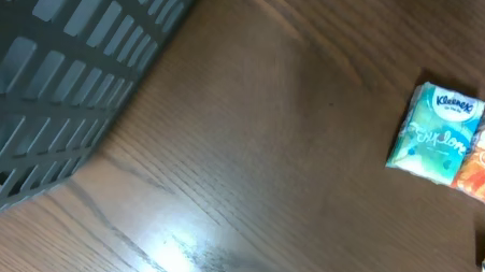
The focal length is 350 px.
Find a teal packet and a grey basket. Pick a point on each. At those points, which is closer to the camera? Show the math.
Teal packet: at (445, 113), depth ≈ 28.1 cm
Grey basket: at (24, 60), depth ≈ 15.2 cm
Comparison: 15.2 < 28.1
Answer: grey basket
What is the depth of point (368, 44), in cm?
30.6
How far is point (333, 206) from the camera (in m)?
0.325
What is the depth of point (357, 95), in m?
0.312
